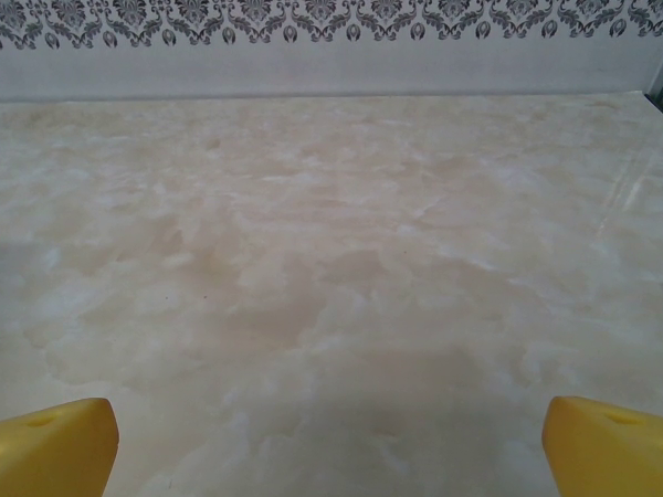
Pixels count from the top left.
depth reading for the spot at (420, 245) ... 10 in
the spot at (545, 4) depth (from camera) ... 15 in
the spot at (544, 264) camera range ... 10 in
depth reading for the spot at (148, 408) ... 7 in
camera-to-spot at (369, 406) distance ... 7 in
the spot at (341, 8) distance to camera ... 16 in
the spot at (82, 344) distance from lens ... 8 in
